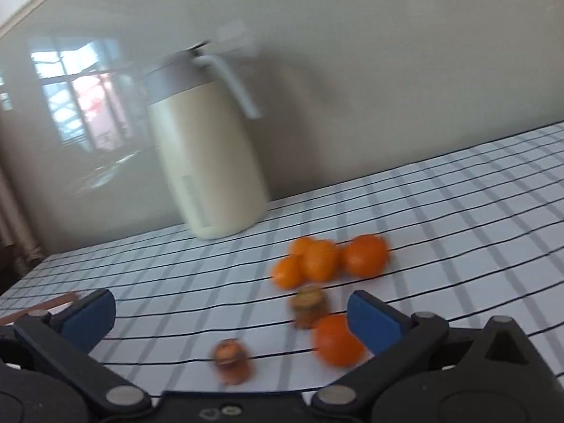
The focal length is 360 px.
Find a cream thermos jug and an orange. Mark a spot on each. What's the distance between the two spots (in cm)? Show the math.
Cream thermos jug: at (218, 188), depth ~ 49.6 cm
Orange: at (365, 255), depth ~ 29.3 cm
Offset in the image plane ~ 15.0 cm
Depth offset = 49.6 - 29.3 = 20.3 cm
Distance = sqrt(offset in the image plane**2 + depth offset**2) = sqrt(15.0**2 + 20.3**2) = 25.2 cm
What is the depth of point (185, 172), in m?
0.497
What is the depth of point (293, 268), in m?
0.331
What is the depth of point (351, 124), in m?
0.551
